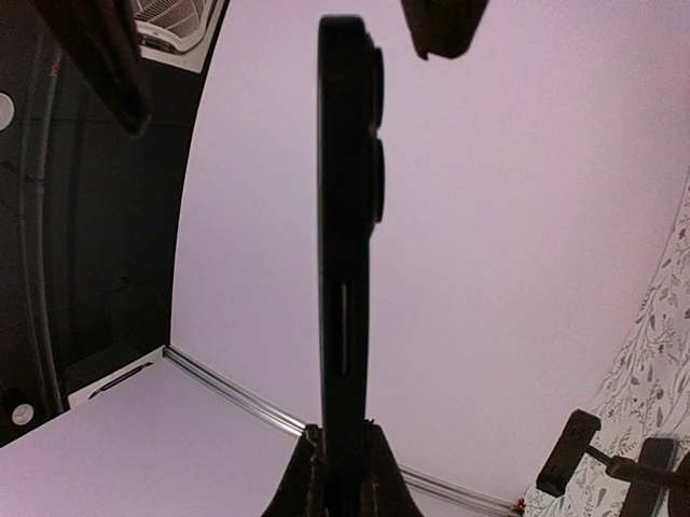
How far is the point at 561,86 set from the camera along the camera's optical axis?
0.48m

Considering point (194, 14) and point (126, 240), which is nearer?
point (194, 14)

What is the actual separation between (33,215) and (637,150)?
8.093ft

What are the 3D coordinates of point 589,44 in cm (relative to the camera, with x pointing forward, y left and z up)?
(44.2, -40.8, 34.4)

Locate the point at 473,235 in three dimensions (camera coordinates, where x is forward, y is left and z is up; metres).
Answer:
(0.582, -0.219, 0.030)

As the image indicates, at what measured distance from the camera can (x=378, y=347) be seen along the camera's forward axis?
0.68 meters

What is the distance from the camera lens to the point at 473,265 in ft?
1.94

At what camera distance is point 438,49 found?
76mm

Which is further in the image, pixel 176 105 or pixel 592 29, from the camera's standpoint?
pixel 176 105

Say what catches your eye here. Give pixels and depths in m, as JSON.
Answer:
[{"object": "phone", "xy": [345, 270], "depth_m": 0.057}]

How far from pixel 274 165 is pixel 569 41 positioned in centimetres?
58.5

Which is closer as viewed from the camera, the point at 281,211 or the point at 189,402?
the point at 281,211

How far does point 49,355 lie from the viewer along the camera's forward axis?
70.26 inches

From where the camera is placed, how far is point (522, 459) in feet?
2.01

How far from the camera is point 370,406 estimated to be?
712 millimetres

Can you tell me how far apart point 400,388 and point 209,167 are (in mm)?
604

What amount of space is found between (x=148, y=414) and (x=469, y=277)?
71.6cm

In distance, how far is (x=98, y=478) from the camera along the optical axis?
478 millimetres
